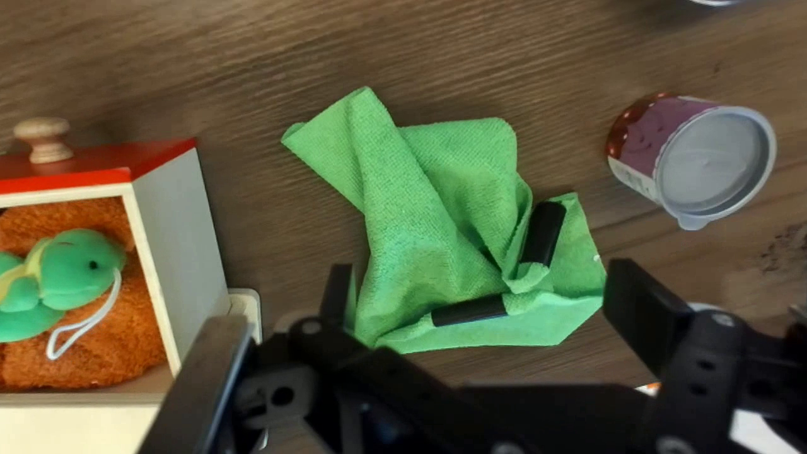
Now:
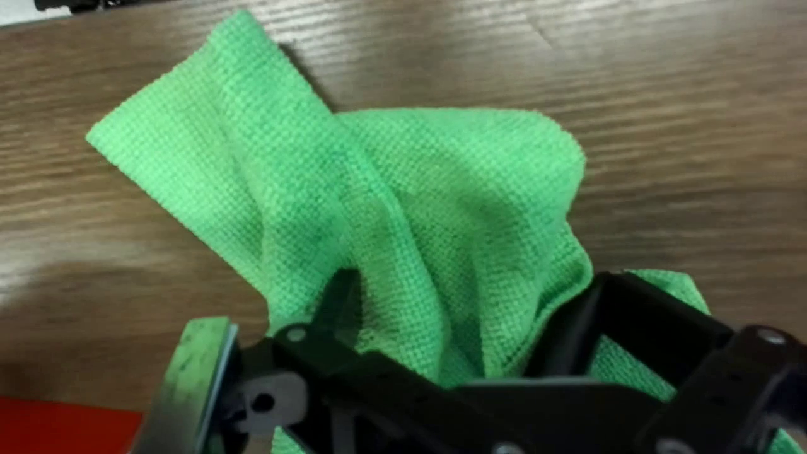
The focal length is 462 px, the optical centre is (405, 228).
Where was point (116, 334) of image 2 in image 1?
[163, 93]
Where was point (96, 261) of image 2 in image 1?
[135, 44]
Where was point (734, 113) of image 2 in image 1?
out of view
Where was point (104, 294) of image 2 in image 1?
[147, 67]
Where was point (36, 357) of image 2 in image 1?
[117, 121]
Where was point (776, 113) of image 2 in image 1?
out of view
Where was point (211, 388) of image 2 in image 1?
on the gripper
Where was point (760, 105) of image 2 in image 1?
out of view
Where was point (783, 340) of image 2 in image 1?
on the gripper
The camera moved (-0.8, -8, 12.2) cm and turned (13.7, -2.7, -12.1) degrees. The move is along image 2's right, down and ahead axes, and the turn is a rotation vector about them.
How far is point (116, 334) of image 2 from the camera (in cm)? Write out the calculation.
Match in image 1: (163, 93)
Lens distortion: small
Without the rotation = (163, 93) rotated by (-13.7, 2.7, 12.1) degrees = (221, 166)
Parallax in y = 166 - 334 = -168 px
Pixels from centre = 166 - 228 = -62 px
Depth = (focal length * move down - pixels from centre * move ahead) / parallax = (462 * (-8) - (-62) * 12.2) / (-168) = (-3696 - (-756.4)) / (-168) = -2939.6 / (-168) = 17.5 cm
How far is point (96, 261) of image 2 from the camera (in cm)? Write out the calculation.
Match in image 1: (135, 44)
Lens distortion: small
Without the rotation = (135, 44) rotated by (-13.7, 2.7, 12.1) degrees = (211, 121)
Parallax in y = 121 - 261 = -140 px
Pixels from centre = 121 - 228 = -107 px
Depth = (focal length * move down - pixels from centre * move ahead) / parallax = (462 * (-8) - (-107) * 12.2) / (-140) = (-3696 - (-1305.4)) / (-140) = -2390.6 / (-140) = 17.1 cm
